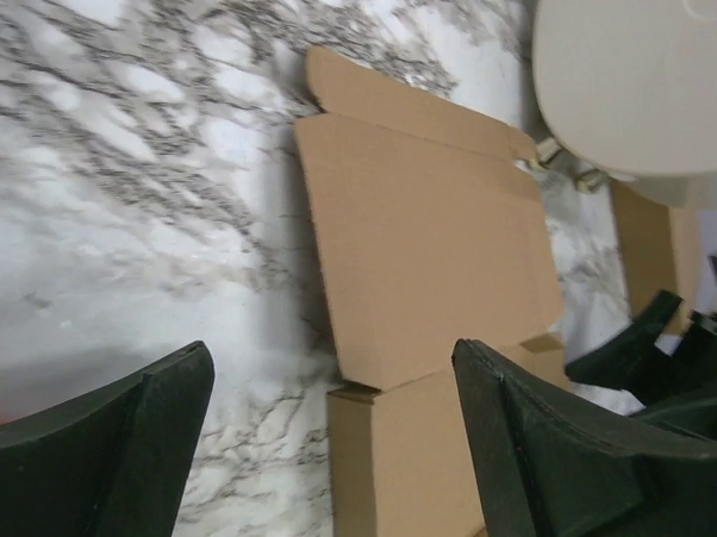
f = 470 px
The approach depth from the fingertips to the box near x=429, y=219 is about 0.11 meters.
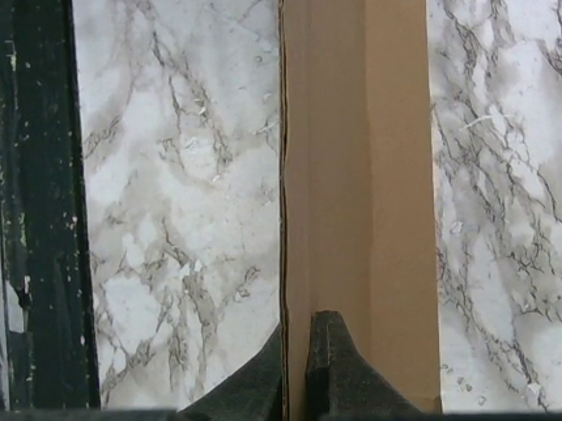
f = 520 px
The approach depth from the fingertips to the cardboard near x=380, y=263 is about 0.05 meters.
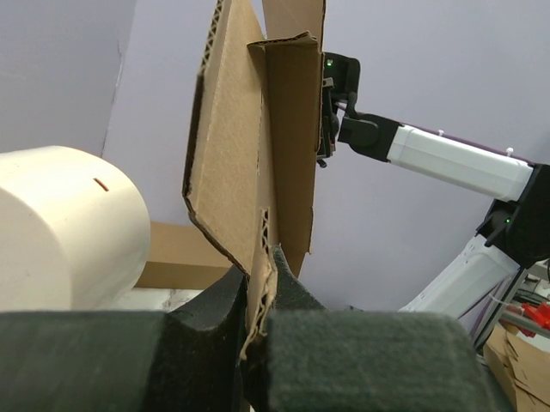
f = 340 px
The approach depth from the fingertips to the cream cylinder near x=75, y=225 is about 0.13 meters.
